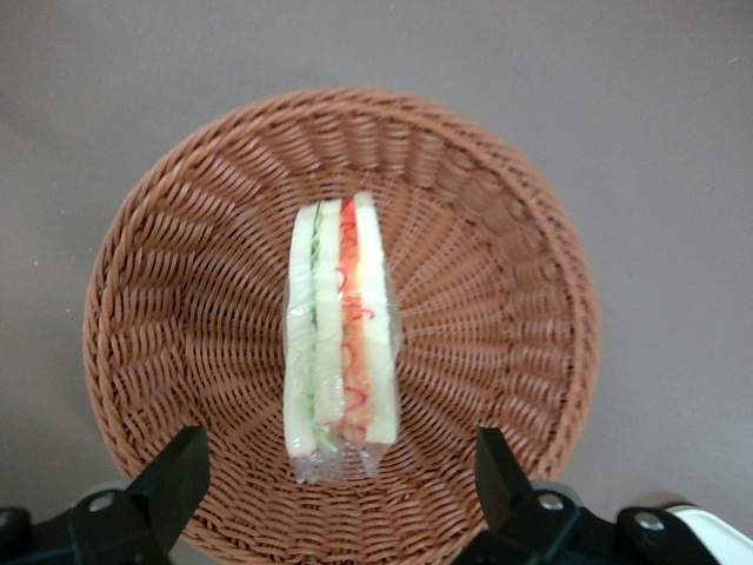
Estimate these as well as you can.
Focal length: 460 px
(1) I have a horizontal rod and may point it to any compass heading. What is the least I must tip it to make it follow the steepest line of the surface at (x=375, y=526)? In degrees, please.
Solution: 54
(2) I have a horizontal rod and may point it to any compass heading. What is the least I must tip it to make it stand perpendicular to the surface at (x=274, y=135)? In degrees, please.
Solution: 30
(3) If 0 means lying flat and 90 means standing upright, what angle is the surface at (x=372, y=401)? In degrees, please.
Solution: 27
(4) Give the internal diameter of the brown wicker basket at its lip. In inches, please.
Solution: 10
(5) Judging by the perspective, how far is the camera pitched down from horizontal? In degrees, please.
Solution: 84
